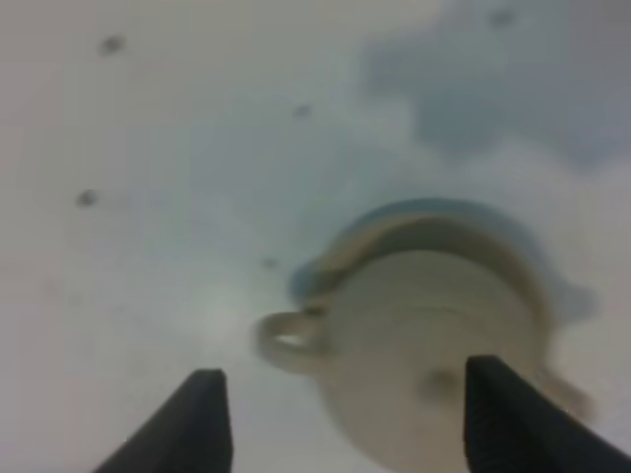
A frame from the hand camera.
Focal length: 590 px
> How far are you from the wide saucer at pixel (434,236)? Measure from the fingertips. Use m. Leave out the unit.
0.150
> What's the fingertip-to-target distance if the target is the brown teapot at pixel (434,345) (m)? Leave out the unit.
0.134
